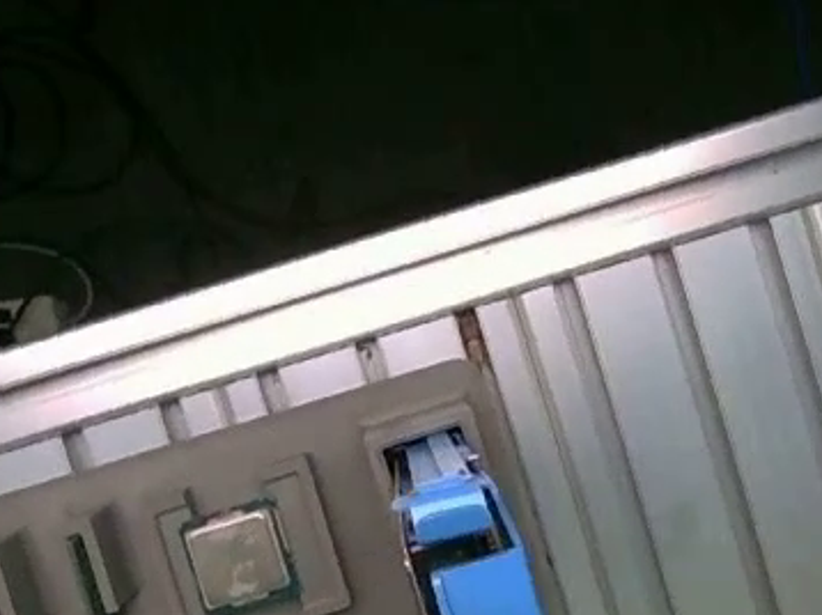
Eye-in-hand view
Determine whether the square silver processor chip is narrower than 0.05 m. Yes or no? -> yes
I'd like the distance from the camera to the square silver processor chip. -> 0.331 m
